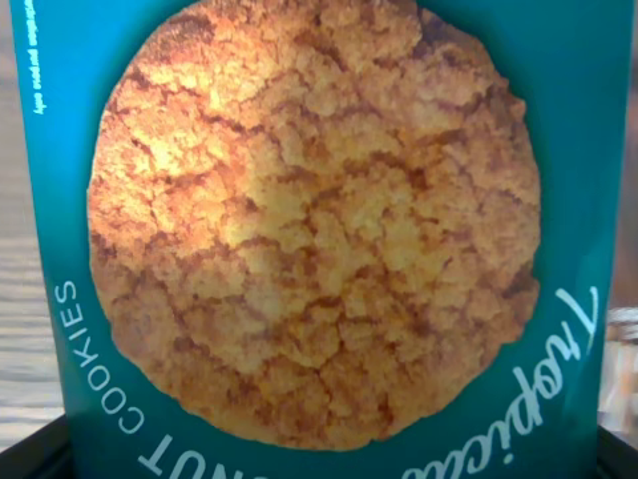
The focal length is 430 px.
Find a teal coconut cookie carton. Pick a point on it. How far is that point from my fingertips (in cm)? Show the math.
Where the fingertips would meet: at (319, 392), depth ≈ 9.5 cm
Teal coconut cookie carton: at (324, 165), depth ≈ 5.5 cm
Ahead = object depth - fingertip depth = 5.5 - 9.5 = -4.0 cm
Right of the fingertips ≈ 0.1 cm
Down from the fingertips ≈ -4.3 cm
Distance = √(ahead² + right² + down²) = √((-4.0)² + 0.1² + (-4.3)²) = 5.9 cm
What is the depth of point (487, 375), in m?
0.055
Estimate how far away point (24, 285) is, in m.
0.155
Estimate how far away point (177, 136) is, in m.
0.056
